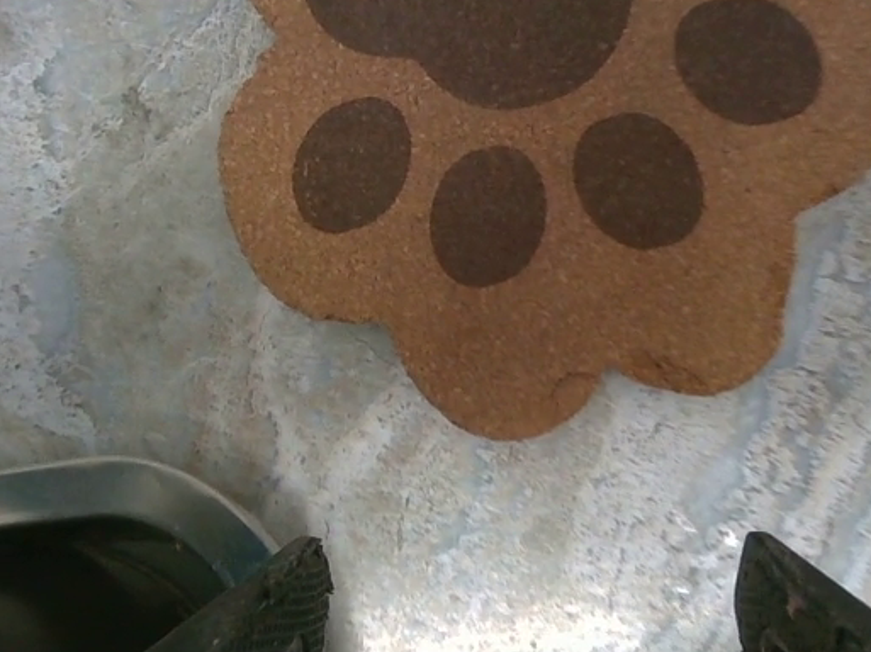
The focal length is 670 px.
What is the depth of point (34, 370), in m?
0.135
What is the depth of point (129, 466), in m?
0.125
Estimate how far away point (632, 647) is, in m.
0.132
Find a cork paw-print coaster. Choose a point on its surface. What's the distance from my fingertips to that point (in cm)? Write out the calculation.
Where the fingertips would meet: pixel (533, 571), depth: about 9.5 cm
Cork paw-print coaster: pixel (556, 140), depth: about 11.5 cm
Forward = object depth - fingertip depth = 11.5 - 9.5 = 2.0 cm
Right of the fingertips: about 0.4 cm
Down from the fingertips: about -6.7 cm
Distance = sqrt(forward^2 + right^2 + down^2) = sqrt(2.0^2 + 0.4^2 + (-6.7)^2) = 7.0 cm
